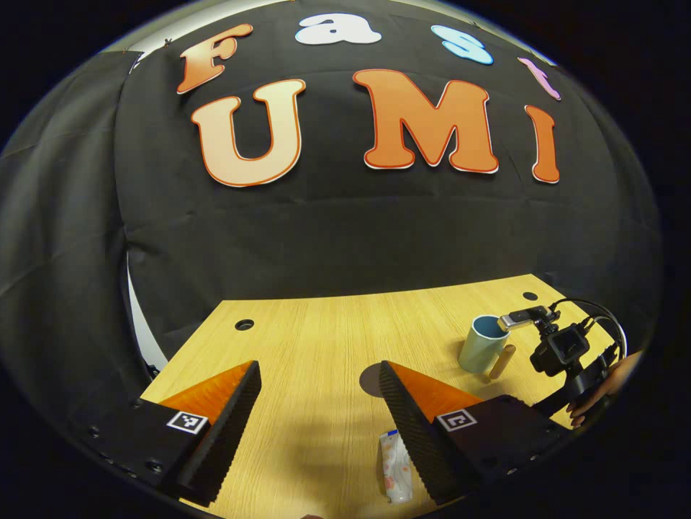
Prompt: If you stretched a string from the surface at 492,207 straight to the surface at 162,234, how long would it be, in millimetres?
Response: 921 millimetres

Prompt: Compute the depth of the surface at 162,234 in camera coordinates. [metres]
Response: 0.499 metres

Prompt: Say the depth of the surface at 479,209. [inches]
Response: 20.4 inches

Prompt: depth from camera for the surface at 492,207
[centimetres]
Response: 51.6 centimetres

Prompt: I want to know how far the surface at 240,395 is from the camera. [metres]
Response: 0.088 metres

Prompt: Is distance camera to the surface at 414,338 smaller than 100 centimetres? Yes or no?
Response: Yes

